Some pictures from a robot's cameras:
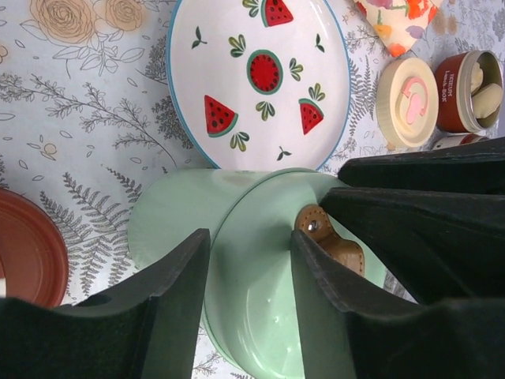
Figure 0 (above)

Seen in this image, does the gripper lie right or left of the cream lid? Left
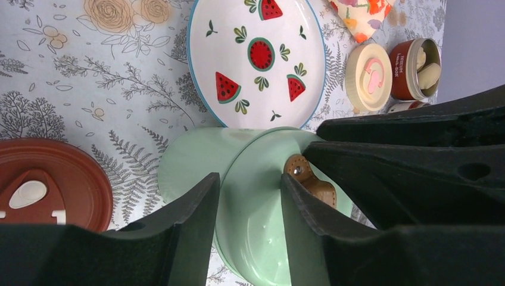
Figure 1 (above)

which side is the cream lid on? Right
